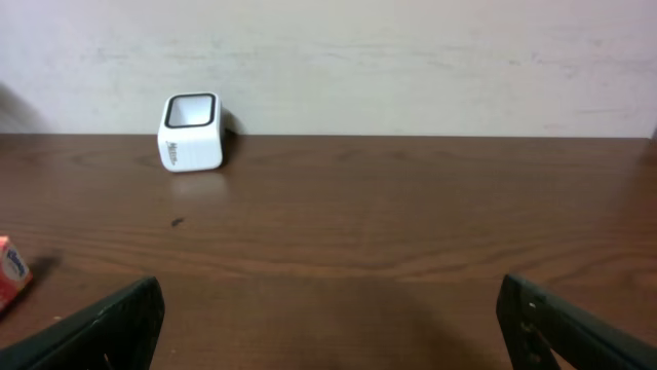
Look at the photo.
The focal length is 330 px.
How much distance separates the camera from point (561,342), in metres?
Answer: 0.071
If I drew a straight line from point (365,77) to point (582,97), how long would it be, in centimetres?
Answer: 37.0
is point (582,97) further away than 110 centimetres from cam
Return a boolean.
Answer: False
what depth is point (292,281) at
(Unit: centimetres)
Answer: 31.8
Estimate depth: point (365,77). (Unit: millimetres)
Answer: 562
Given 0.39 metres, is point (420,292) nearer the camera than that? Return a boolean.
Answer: True
